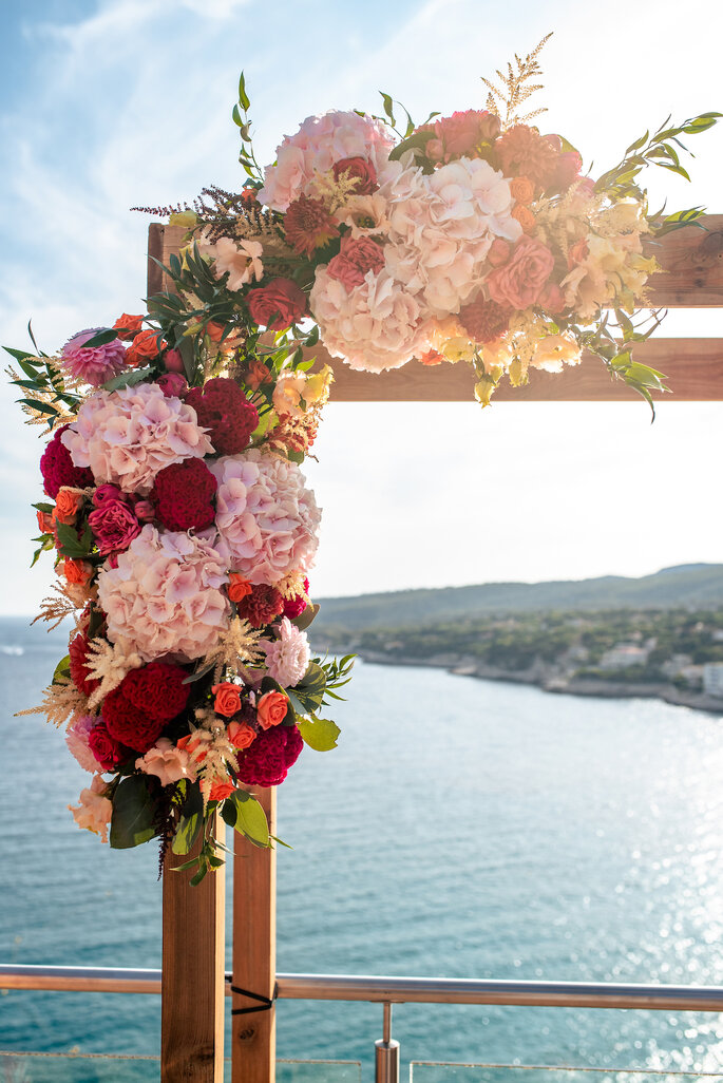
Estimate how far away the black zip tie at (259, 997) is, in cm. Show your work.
Edges: (231, 989), (278, 987)
Actual size ≈ 9.9 cm
Size in the image = √((278 - 231)² + (989 - 987)²) = 47 px
Focal length ≈ 800 px
Depth = focal length × actual size / size in the image = 800 × 9.9 / 47 = 168.5 cm
